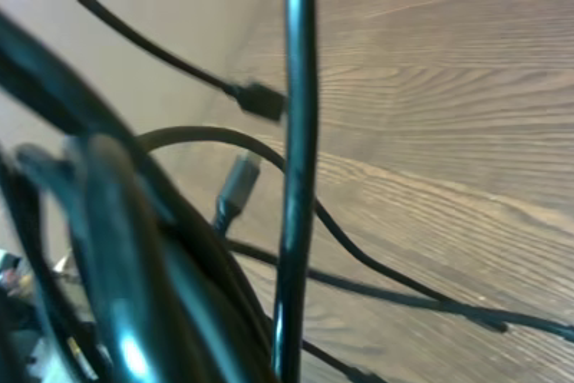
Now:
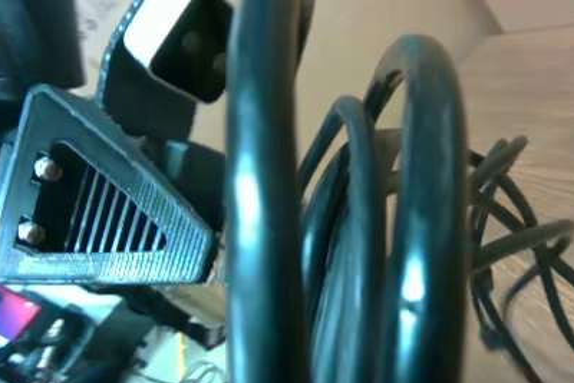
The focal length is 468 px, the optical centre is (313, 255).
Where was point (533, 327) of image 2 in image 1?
[376, 221]
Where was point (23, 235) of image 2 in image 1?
out of view
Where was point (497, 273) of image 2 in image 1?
[338, 179]
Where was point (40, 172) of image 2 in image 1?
out of view
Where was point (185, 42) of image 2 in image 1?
out of view
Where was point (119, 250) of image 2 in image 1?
out of view
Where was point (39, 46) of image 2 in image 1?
out of view
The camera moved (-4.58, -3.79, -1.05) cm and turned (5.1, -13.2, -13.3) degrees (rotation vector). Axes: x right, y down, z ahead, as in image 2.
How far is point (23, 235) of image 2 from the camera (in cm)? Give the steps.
Match in image 1: out of view, so can't triangulate
Depth by eye ≈ 14.4 cm
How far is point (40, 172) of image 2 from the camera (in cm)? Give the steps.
Match in image 1: out of view, so can't triangulate
Depth by eye ≈ 14.3 cm
